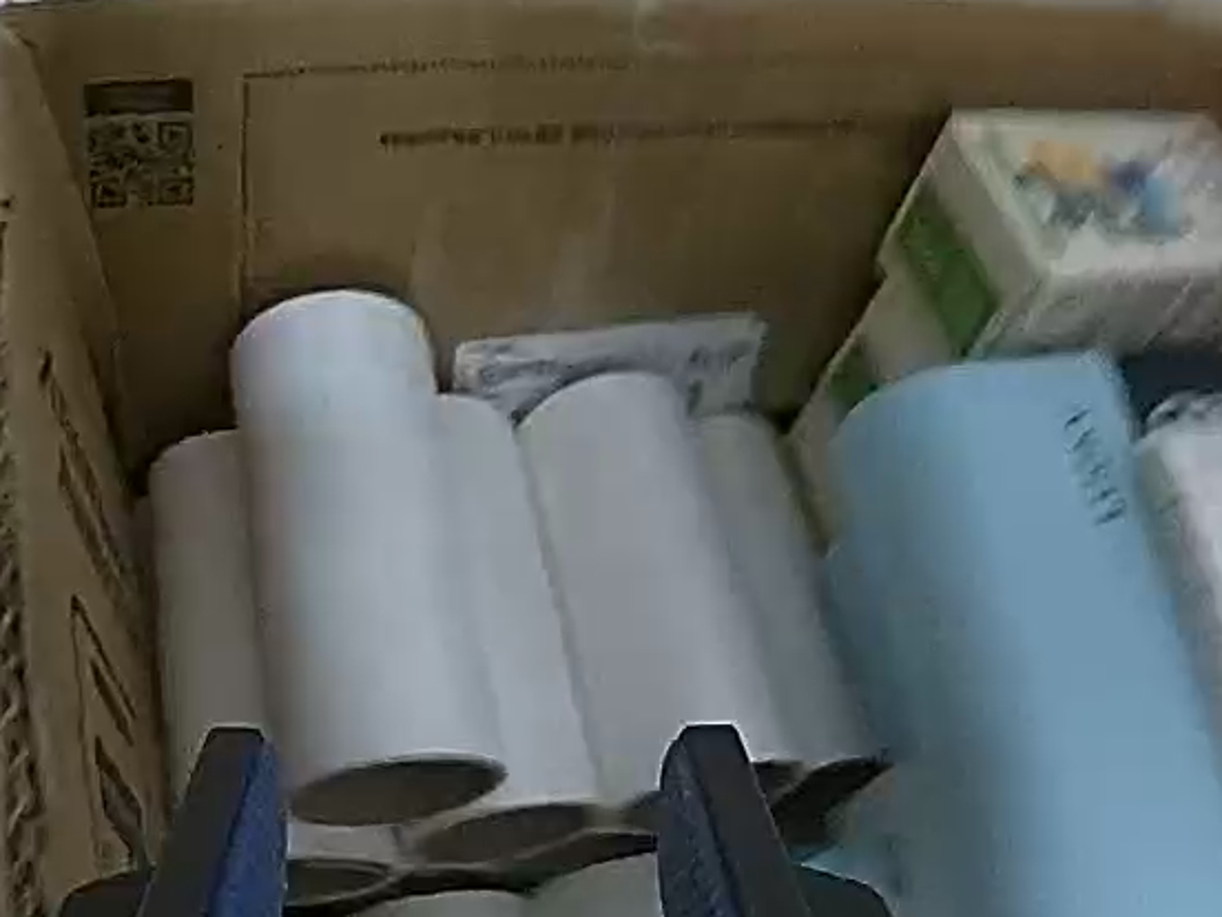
(1) where is the brown cardboard box at (523, 156) relative to the white roll at (388, 727) in camera left/right, up/down, forward/back terms? Answer in millimetres. Count right and up and forward as positive.
Solution: 28, 113, 58
(2) Is the white roll slimmer than 70mm? (Y/N)
Solution: Y
